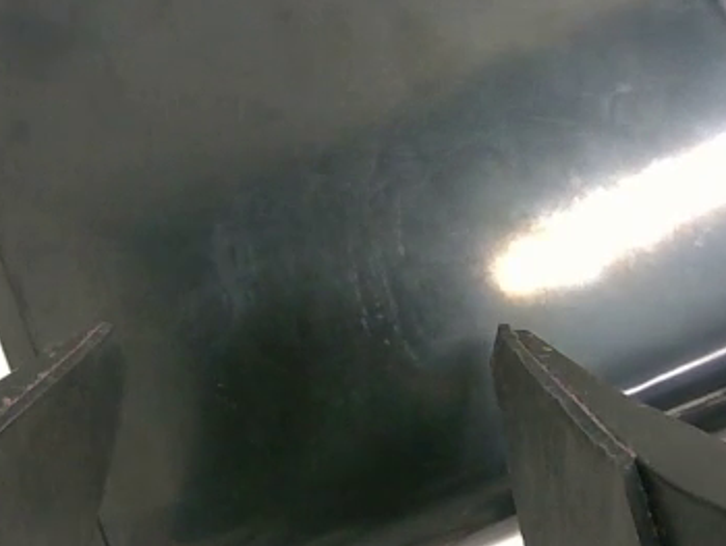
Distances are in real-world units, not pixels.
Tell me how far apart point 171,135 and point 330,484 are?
0.089 m

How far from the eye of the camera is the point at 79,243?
19.0 centimetres

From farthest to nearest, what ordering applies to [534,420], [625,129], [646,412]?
[625,129]
[534,420]
[646,412]

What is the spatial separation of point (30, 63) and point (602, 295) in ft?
0.480

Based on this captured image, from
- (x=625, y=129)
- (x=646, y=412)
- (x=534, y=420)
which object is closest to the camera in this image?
(x=646, y=412)

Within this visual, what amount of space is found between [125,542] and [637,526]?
13.7cm

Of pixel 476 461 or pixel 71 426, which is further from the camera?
pixel 476 461

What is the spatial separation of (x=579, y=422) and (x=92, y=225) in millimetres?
130

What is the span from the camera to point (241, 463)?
0.606 ft

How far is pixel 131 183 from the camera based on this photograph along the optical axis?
19.0cm

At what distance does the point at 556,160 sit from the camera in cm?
18.3

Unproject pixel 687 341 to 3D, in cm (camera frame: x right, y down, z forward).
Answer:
(7.1, 1.5, 18.1)

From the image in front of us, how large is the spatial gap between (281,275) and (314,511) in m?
0.054

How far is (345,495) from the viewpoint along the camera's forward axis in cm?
18.5

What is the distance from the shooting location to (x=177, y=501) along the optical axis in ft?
0.609

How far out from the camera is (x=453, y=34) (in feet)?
0.611

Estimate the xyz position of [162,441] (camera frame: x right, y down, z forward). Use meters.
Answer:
(-0.046, 0.038, 0.186)

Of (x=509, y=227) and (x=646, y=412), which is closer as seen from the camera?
(x=646, y=412)

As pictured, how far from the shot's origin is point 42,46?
19.4cm

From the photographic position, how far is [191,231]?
0.188 metres

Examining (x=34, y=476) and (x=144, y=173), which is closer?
(x=34, y=476)

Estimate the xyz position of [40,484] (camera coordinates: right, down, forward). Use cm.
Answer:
(-4.3, 2.8, 10.9)

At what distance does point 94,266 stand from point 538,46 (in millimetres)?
115
